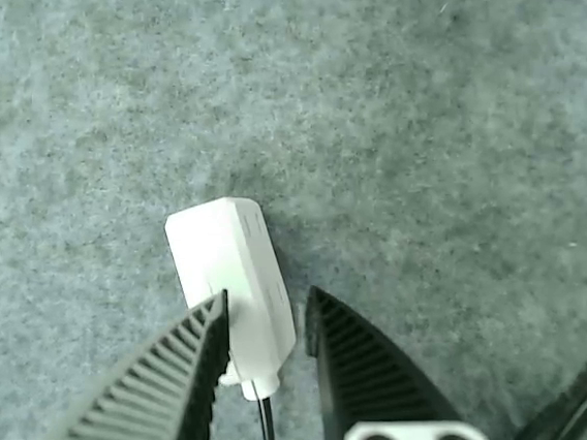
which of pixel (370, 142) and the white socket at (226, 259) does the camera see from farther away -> pixel (370, 142)
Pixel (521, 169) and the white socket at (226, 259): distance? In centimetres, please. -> 9.6cm
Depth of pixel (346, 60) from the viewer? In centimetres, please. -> 15.3cm
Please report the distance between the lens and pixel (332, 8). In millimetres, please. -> 154mm
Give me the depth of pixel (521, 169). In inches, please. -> 5.9in
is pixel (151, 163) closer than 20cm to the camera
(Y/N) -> Y
